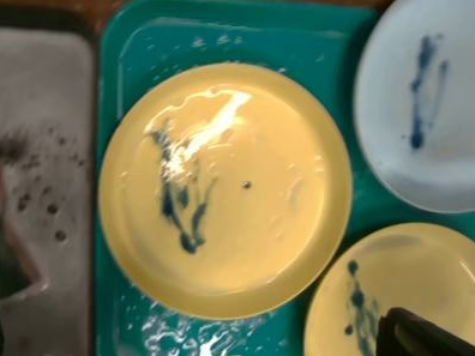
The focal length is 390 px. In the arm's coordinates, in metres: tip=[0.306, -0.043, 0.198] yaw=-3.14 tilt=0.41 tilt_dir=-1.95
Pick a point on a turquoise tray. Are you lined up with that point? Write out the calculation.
Turquoise tray: pixel (172, 355)
Where the gripper would land: (146, 213)
Error right in the image ≈ 0.021 m
Error up in the image ≈ -0.116 m
Image right, in the arm's axes = (cos(yaw), sin(yaw)) = (cos(-3.14), sin(-3.14)) = (-1.000, -0.002)
Image up, in the arm's axes = (-sin(yaw), cos(yaw)) = (0.002, -1.000)
Move = error right × image right + error up × image up = 0.021 × (-1.000, -0.002) + (-0.116) × (0.002, -1.000) = (-0.021, 0.116) m
Target = tip + move = (0.306, -0.043) + (-0.021, 0.116) = (0.285, 0.073) m
Distance to move = √((-0.021)² + 0.116²) = 0.118 m
Lined up (within 0.02 m)? 0.118 ≥ 0.02, so no
